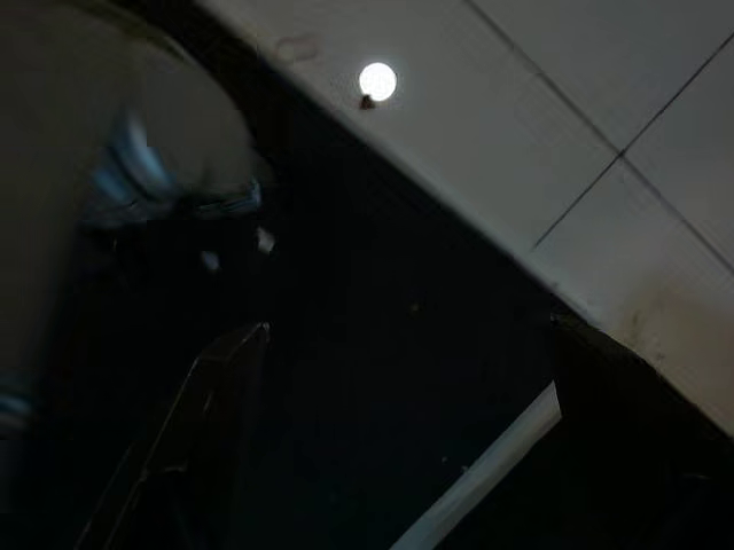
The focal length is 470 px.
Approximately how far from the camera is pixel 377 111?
56.0 centimetres

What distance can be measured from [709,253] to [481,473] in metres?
0.470

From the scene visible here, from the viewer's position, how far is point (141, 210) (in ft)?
1.011

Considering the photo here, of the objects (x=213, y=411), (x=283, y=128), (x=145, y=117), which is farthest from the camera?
(x=283, y=128)

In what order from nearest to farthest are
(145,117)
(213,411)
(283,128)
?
(213,411)
(145,117)
(283,128)

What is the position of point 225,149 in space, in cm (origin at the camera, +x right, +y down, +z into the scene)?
(-10.1, -8.6, 32.9)

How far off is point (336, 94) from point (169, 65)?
0.990 feet

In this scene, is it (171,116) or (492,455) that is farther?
(492,455)

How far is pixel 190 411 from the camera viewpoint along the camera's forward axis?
74mm

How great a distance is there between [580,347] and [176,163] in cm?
26.3

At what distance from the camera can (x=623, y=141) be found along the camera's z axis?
0.634 meters

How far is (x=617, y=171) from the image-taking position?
2.086 ft

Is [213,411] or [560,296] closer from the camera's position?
[213,411]

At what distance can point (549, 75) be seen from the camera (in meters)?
0.608

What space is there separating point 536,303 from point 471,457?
269 millimetres

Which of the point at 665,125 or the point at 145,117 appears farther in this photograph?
the point at 665,125

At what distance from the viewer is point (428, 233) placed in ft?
2.128

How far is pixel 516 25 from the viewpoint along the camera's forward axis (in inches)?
23.28

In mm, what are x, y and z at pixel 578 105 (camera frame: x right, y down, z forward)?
(282, -220, 620)

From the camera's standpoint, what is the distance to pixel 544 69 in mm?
605

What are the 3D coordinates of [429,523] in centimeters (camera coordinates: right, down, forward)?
(10.0, 41.3, 75.4)

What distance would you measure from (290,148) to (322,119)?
0.053 meters

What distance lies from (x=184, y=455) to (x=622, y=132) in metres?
0.710
